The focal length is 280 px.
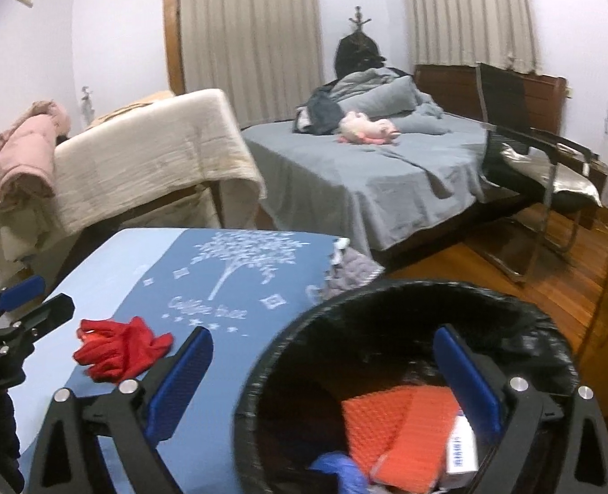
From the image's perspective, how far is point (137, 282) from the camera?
0.424m

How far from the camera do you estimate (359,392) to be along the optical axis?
0.301 meters

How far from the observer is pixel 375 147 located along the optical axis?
43.29 inches

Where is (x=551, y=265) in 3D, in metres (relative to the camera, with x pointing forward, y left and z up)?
(0.984, -1.267, -0.092)

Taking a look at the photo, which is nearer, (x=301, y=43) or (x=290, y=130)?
(x=290, y=130)

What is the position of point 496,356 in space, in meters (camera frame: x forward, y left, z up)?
(0.245, -0.222, -0.129)

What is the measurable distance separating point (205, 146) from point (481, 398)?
81.4cm

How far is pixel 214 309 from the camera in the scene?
1.154 feet

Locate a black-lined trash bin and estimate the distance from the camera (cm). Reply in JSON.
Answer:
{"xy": [412, 315], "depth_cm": 32.9}

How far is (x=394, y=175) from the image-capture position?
90.0 cm

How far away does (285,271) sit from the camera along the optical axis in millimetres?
406

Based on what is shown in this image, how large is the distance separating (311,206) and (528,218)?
57.02 inches

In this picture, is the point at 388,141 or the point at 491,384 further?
the point at 388,141

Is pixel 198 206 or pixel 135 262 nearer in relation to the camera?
pixel 135 262

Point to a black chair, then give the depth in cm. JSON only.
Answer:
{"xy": [533, 158], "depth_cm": 91.4}

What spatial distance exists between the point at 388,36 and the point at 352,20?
0.543 meters

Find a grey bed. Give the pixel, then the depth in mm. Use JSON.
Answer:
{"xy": [368, 167], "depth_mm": 926}

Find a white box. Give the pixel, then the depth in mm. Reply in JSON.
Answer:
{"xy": [462, 450], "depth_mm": 191}

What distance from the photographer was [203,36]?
191.0 cm

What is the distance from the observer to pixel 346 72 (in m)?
2.635

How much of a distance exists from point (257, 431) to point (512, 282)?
4.009 ft
